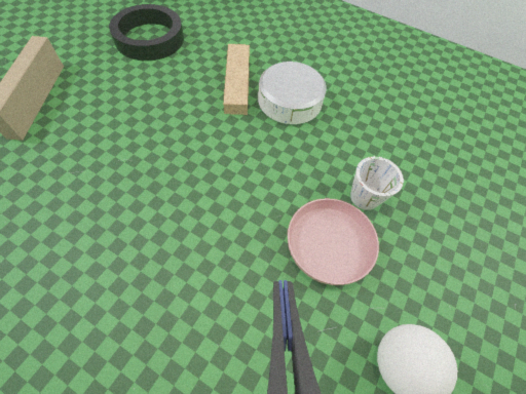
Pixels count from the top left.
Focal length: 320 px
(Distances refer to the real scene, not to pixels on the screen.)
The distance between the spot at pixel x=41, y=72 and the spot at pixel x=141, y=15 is 17.4 cm.
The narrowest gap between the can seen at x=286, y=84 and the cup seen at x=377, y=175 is 10.0 cm.
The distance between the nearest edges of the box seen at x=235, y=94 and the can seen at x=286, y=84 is 1.4 cm.
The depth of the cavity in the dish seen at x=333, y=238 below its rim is 1.4 cm.
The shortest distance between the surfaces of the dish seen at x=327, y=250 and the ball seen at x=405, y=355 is 4.8 cm.
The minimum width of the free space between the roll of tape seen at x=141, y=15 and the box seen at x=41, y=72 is 7.5 cm.
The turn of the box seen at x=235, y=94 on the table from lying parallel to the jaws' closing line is 89°.
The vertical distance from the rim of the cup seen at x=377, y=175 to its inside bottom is 3.8 cm.
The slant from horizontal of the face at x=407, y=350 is 38°.
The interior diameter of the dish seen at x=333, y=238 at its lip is 8.8 cm.
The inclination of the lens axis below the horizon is 60°.
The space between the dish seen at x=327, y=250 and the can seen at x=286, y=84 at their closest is 11.7 cm.
